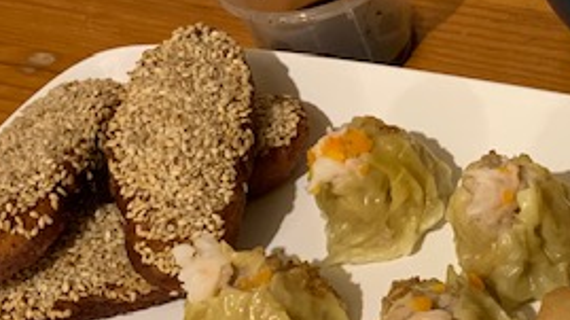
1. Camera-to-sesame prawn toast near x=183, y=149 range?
61.2 cm.
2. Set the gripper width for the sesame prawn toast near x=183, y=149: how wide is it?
4.5 cm.
